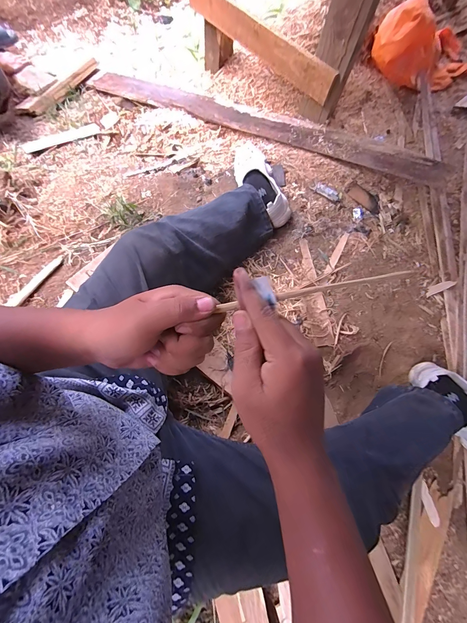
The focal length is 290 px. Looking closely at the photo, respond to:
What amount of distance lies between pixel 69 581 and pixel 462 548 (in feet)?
2.715

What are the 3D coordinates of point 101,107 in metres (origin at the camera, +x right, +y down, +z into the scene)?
(-0.618, -0.953, 1.371)

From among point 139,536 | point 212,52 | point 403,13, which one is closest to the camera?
point 139,536

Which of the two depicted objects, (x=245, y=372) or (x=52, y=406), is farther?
(x=52, y=406)

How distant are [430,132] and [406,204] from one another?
0.383 metres

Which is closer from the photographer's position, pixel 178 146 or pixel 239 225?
pixel 239 225

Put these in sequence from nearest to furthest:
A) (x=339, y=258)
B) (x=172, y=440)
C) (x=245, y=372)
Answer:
(x=245, y=372) < (x=172, y=440) < (x=339, y=258)

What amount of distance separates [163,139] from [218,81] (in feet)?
1.113

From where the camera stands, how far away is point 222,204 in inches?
29.25

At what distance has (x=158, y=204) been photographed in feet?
3.170

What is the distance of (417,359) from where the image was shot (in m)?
0.786

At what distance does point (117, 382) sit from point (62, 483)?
21.5 cm

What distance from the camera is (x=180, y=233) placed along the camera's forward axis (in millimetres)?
636

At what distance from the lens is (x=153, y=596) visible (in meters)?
0.258

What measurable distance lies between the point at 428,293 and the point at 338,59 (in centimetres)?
74.6

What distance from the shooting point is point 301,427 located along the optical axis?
0.760 feet

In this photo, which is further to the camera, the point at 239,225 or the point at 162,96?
the point at 162,96

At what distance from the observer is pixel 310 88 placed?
3.215 ft

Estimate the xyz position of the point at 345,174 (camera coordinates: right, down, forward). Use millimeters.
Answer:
(370, -452, 967)

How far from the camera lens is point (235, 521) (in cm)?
43.7

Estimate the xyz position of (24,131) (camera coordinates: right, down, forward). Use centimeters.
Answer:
(-90.3, -77.8, 127.0)

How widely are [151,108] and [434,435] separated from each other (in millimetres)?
1560

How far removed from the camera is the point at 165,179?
105.6 centimetres
